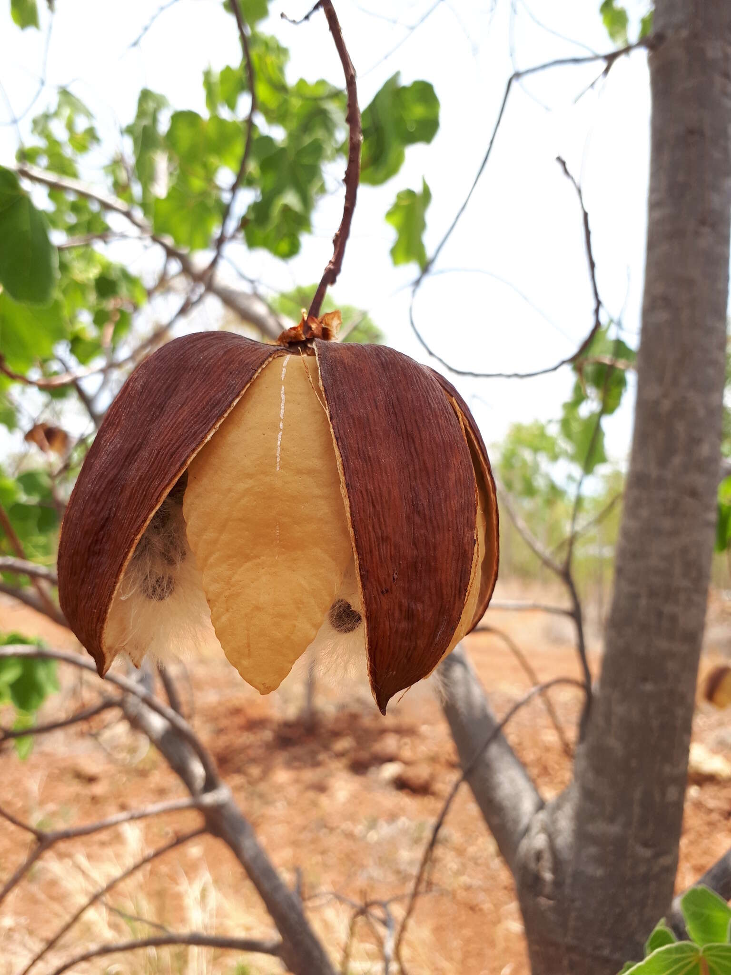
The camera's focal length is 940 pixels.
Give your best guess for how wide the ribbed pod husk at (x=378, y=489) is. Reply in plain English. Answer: Probably around 0.074 meters.
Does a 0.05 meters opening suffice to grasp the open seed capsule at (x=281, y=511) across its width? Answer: no
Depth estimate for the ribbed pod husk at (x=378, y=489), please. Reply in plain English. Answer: It's roughly 0.163 meters from the lens.
